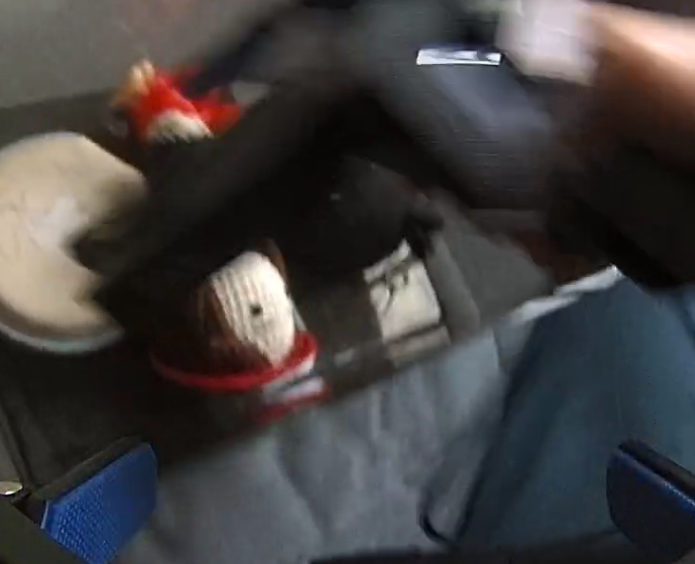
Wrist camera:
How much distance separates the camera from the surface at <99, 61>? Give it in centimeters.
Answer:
around 37.9 centimeters
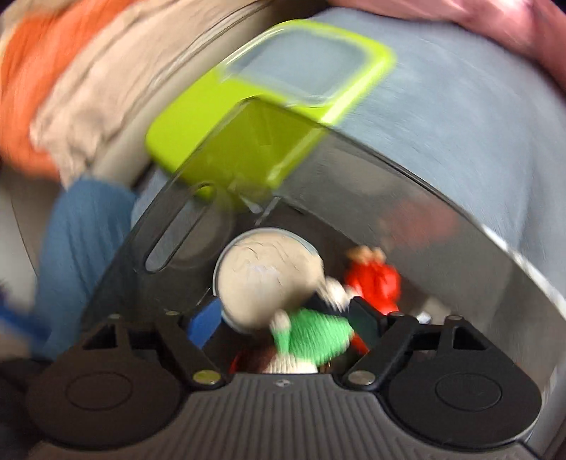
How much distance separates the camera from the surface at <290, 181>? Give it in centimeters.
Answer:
around 28.3 centimeters
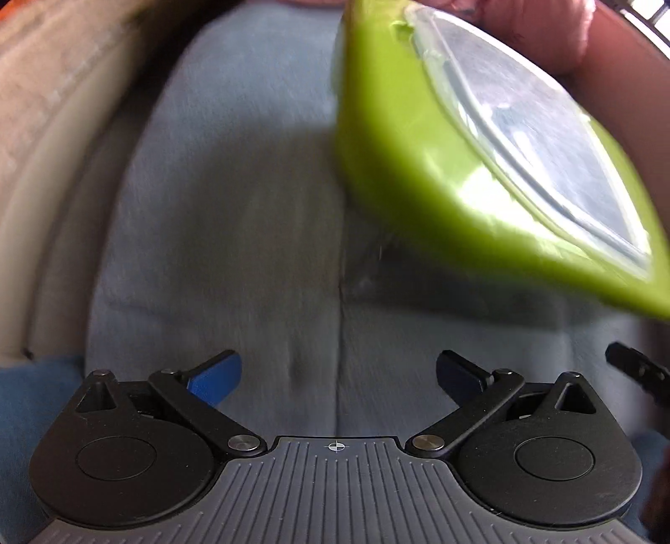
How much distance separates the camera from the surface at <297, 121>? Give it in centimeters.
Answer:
around 29.0 centimeters
